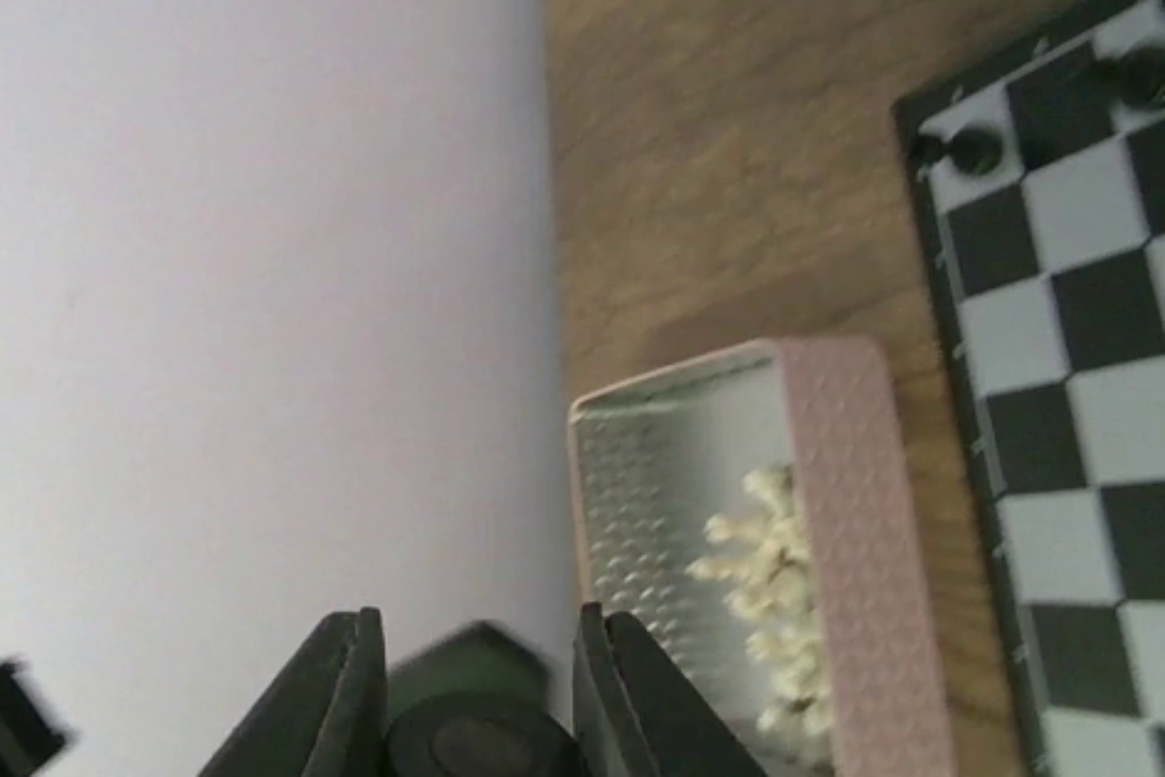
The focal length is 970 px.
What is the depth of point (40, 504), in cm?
57.0
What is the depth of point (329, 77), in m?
0.669
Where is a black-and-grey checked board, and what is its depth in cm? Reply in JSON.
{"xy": [1092, 262], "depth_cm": 27.6}
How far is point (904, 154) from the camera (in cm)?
34.2
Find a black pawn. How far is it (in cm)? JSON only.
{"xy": [1151, 77], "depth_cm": 25.3}
